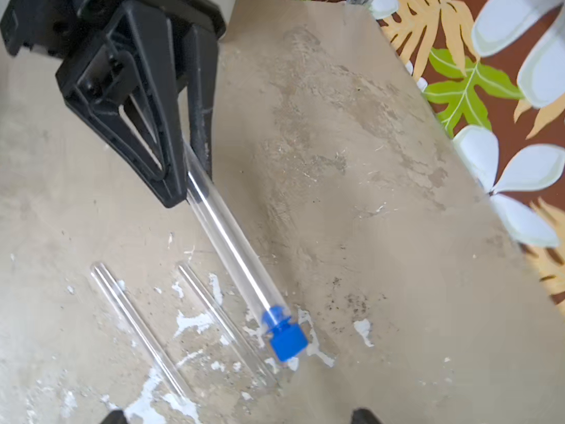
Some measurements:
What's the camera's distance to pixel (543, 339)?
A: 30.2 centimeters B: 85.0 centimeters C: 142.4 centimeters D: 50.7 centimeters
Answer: D: 50.7 centimeters
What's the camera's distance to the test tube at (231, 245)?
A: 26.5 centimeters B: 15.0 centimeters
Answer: B: 15.0 centimeters
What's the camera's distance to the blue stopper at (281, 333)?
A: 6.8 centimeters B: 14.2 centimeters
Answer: B: 14.2 centimeters
